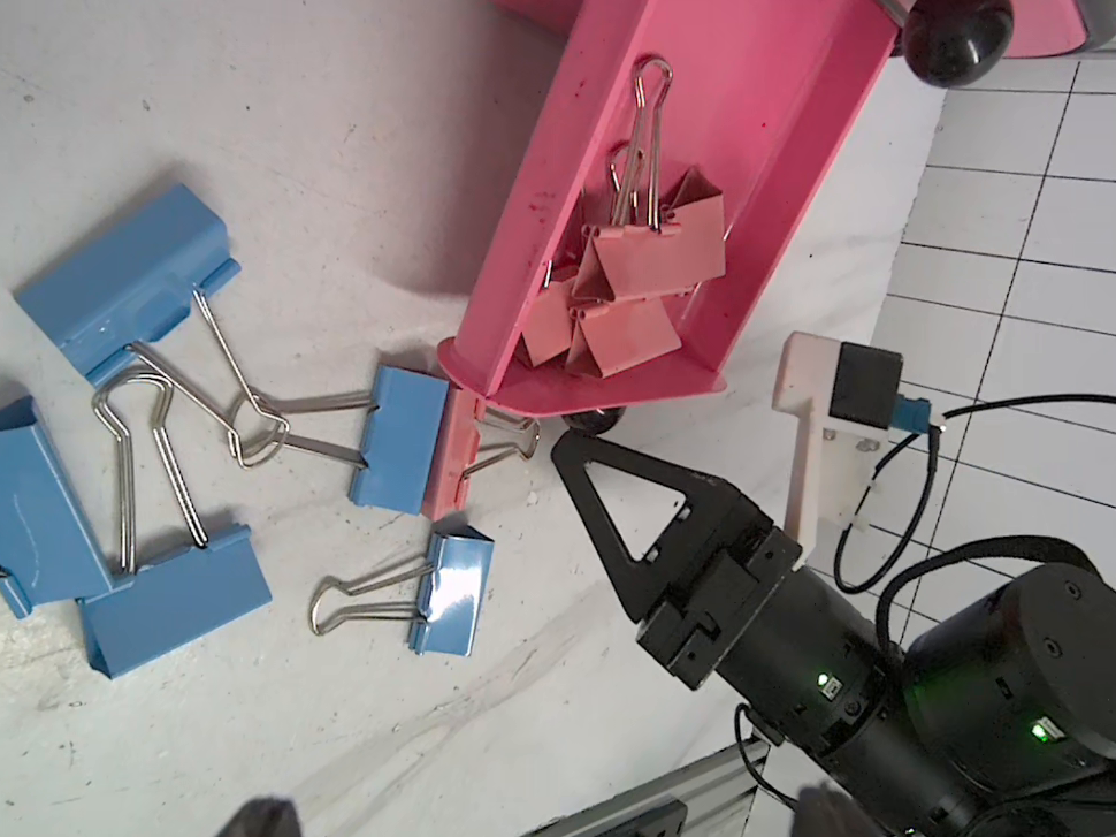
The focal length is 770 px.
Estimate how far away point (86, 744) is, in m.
0.243
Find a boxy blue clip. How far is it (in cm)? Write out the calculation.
Position in the image: (114, 298)
Edges: (55, 342), (217, 216)
Span in the image = √((217 - 55)² + (342 - 216)²) = 205 px
Physical span ≈ 5.1 cm
Distance from the camera = focal length · physical span / span in the image = 770 · 5.1 / 205 = 19.2 cm
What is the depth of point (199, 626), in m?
0.243
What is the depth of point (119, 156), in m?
0.208
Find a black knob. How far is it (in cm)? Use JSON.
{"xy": [958, 29], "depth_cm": 23.3}
